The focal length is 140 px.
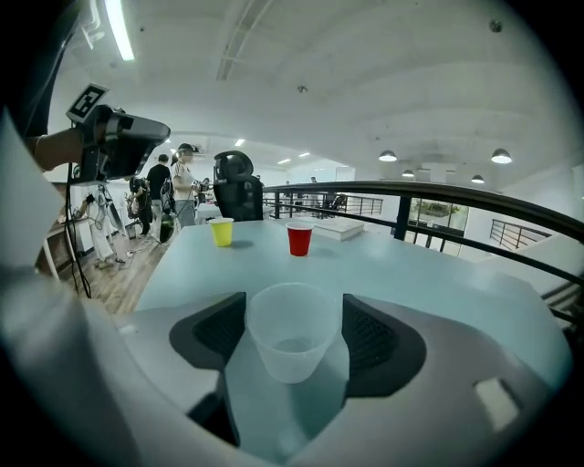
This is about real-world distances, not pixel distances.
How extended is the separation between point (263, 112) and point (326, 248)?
3.564 metres

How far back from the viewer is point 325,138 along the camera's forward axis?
12.059 feet

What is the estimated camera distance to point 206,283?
224mm

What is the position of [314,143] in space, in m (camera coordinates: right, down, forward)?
(0.632, -2.453, 3.591)

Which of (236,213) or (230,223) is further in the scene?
(236,213)

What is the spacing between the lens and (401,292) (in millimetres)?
207

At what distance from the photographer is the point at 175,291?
186 mm

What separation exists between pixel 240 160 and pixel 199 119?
2.640 metres

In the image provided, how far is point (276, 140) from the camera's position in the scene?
3019mm

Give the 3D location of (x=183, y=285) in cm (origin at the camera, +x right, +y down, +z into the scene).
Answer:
(-20.1, 10.4, 20.7)

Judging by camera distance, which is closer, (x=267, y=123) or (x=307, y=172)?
(x=267, y=123)

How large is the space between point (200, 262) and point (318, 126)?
444.1 cm

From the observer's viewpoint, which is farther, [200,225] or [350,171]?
[350,171]

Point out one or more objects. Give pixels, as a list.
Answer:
- clear cup (290,333)

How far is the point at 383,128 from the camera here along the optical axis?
325.5 centimetres

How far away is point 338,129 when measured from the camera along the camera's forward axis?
12.195ft

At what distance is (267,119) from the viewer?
2.707 m

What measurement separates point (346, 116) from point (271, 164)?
10.542 feet
